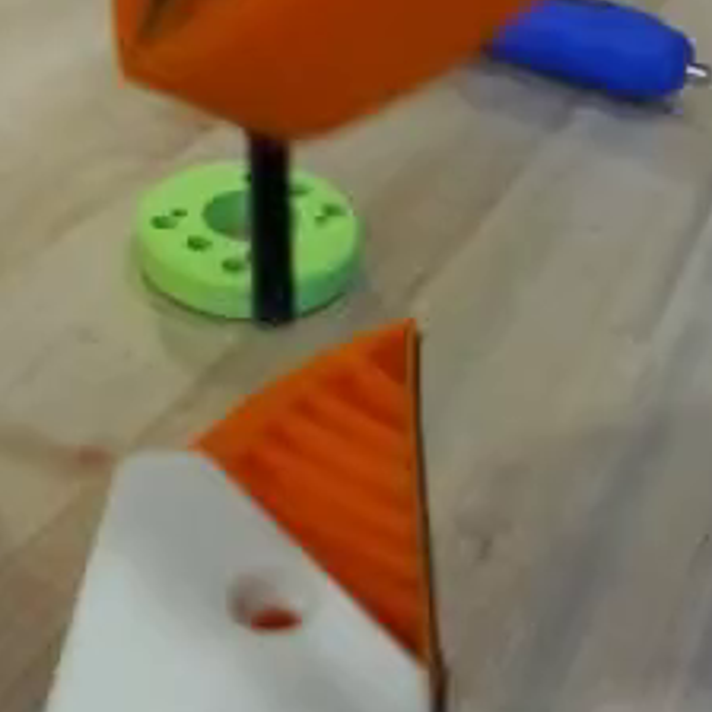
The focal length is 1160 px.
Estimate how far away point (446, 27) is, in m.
0.10
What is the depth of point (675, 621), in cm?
35.8
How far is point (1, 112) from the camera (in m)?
0.54
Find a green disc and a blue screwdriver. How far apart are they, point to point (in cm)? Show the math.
Green disc: at (192, 243), depth ≈ 44.8 cm
Blue screwdriver: at (589, 39), depth ≈ 61.2 cm
Difference across the image ≈ 21.3 cm
Depth difference = 61.2 − 44.8 = 16.4 cm
Straight-line distance = √(difference across the image² + depth difference²) = √(21.3² + 16.4²) = 26.9 cm
